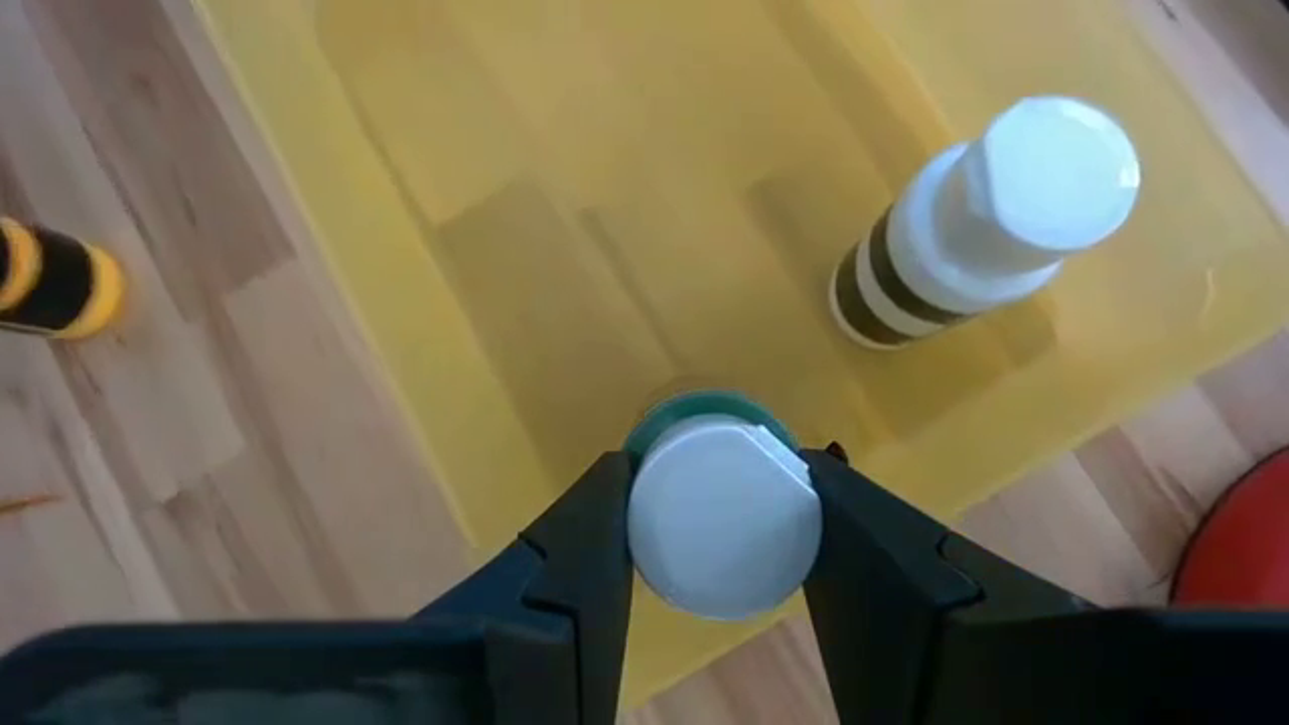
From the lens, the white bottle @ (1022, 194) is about 0.107m away.
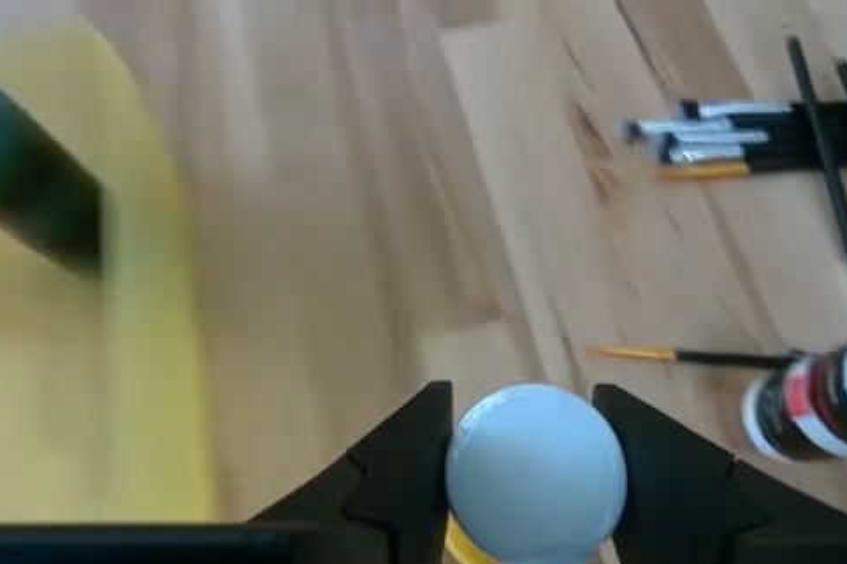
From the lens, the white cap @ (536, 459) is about 0.084m away.
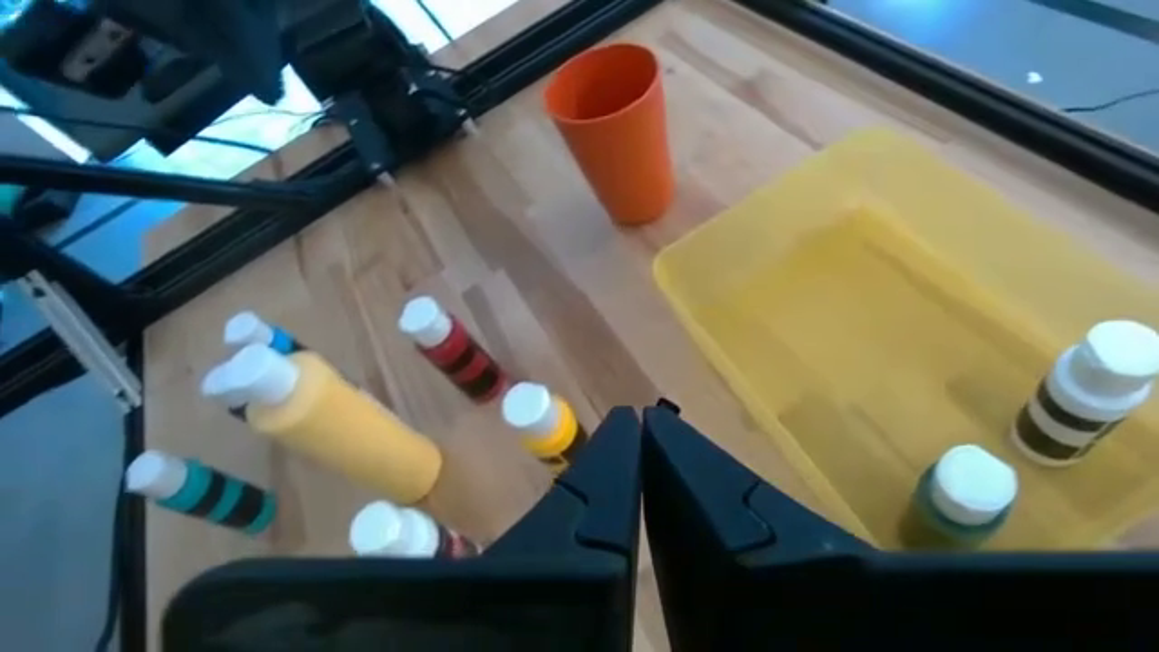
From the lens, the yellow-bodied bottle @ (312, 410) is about 0.313m away.
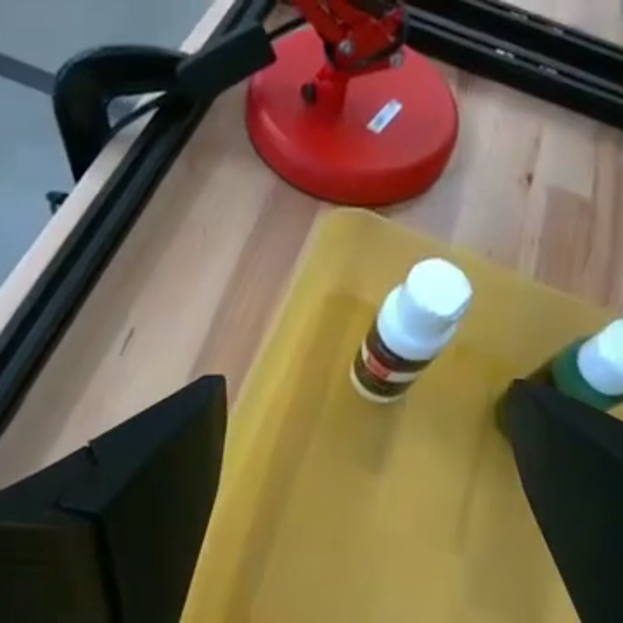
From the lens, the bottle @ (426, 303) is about 0.221m away.
